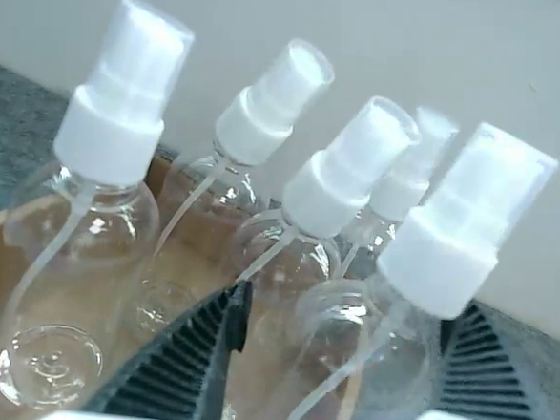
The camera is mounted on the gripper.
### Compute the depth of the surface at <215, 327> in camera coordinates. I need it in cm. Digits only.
10.5

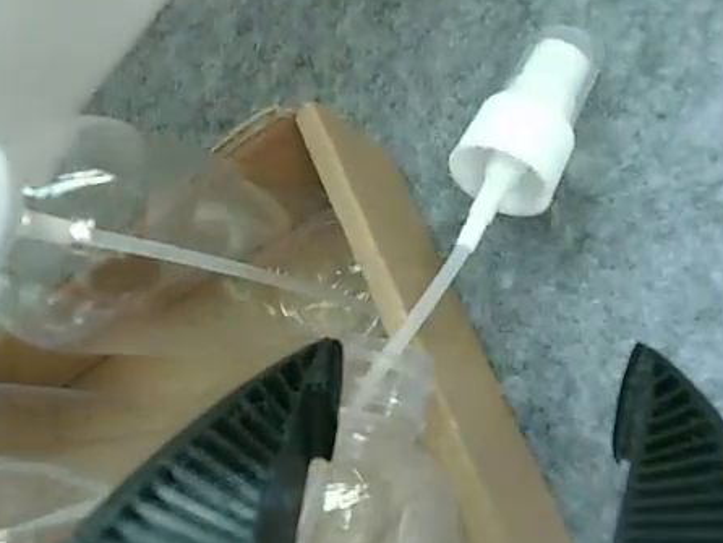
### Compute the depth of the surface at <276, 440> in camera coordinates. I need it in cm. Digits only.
10.3

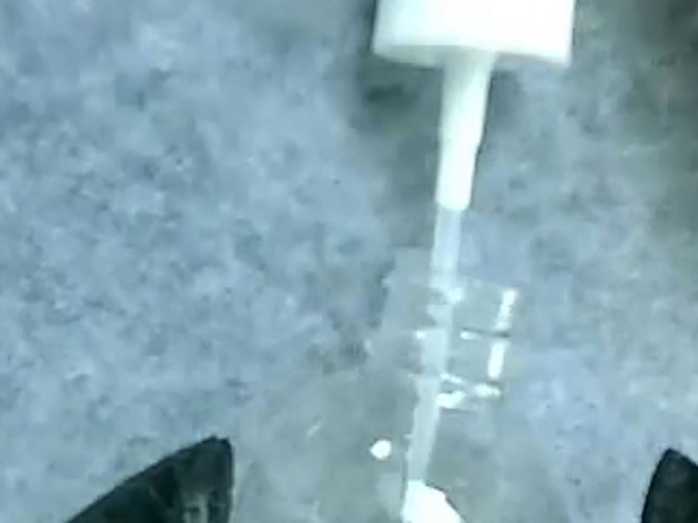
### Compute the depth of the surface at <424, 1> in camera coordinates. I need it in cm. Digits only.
10.9

